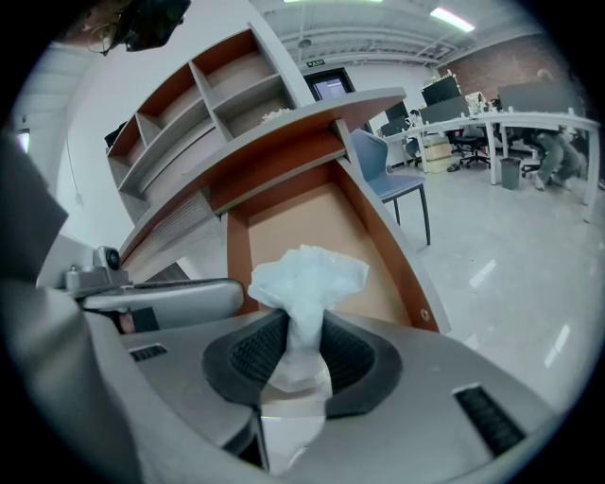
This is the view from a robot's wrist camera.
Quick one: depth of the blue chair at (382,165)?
The depth is 92.4 centimetres.
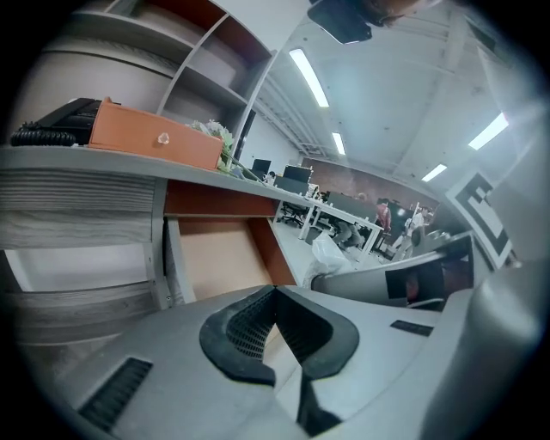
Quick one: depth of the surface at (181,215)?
The depth is 13.0 centimetres.
